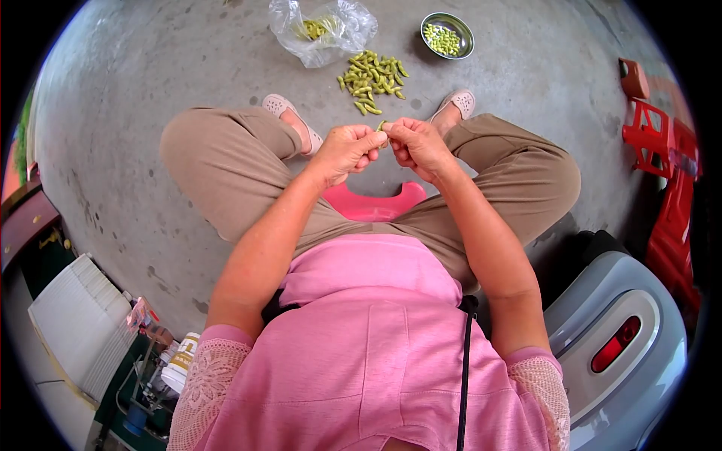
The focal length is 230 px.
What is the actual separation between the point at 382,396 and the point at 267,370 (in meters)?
0.10

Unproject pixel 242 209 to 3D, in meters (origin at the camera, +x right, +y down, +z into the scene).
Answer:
(-0.147, -0.034, 0.277)

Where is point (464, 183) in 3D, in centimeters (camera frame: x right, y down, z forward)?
(14.0, -6.6, 27.0)

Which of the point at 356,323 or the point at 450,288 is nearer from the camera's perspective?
the point at 356,323

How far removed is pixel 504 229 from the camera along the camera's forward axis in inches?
10.19

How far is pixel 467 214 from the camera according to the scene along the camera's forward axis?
0.28 m

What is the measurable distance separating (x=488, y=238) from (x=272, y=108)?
568 mm

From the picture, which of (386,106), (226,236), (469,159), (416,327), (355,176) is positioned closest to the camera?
(416,327)

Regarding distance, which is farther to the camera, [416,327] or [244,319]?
[244,319]

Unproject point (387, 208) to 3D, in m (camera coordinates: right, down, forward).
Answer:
(0.067, -0.054, 0.474)

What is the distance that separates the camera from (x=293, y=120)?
0.50 meters

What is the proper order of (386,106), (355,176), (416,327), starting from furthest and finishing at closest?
(355,176), (386,106), (416,327)

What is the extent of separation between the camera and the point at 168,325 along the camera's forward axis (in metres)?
1.12

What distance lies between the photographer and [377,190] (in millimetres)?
660

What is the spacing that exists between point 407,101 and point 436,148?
37.7 cm

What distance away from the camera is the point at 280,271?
0.956ft

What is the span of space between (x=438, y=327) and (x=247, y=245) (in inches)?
9.04

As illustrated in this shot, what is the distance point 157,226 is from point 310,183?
894 mm

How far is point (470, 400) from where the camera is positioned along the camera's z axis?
0.14 metres

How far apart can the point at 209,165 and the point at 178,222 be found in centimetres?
69.3

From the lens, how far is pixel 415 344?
18.0 centimetres

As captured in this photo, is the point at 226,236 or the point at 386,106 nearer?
the point at 226,236

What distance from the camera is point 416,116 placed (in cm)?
56.0
